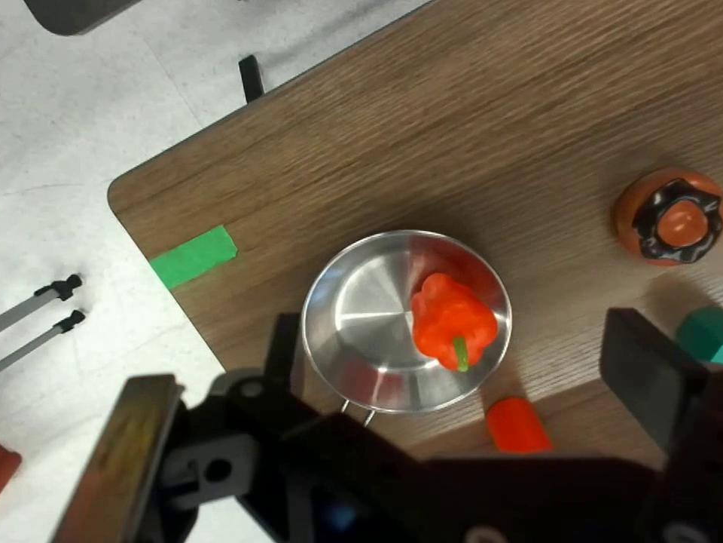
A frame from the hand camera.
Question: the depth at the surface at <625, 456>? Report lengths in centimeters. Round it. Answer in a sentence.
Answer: The surface at <625, 456> lies at roughly 43 cm from the camera.

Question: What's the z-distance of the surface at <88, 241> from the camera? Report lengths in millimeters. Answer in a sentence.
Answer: Measured from the camera, the surface at <88, 241> is 1163 mm away.

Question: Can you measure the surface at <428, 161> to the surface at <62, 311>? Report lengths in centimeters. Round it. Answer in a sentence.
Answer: The real-world distance between the surface at <428, 161> and the surface at <62, 311> is approximately 114 cm.

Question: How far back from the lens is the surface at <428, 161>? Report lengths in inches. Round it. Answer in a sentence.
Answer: The surface at <428, 161> sits 14 in from the camera.

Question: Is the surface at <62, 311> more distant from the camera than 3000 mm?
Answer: No.

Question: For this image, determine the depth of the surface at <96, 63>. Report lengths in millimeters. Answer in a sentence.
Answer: The camera sees the surface at <96, 63> at a depth of 1019 mm.

